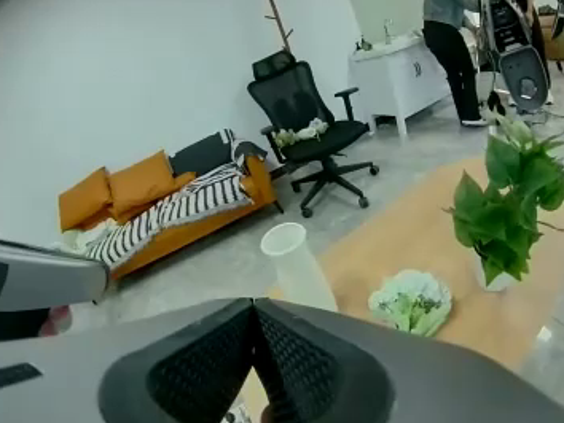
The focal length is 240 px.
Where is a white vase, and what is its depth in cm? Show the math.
Position in the image: (298, 274)
Edge pixels: (278, 280), (318, 263)
Size in the image = √((318 - 278)² + (280 - 263)²) = 43 px
True size ≈ 7.5 cm
Depth = focal length × true size / size in the image = 240 × 7.5 / 43 = 41.9 cm
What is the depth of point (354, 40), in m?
2.047
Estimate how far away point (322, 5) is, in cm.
189.9
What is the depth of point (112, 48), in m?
1.637
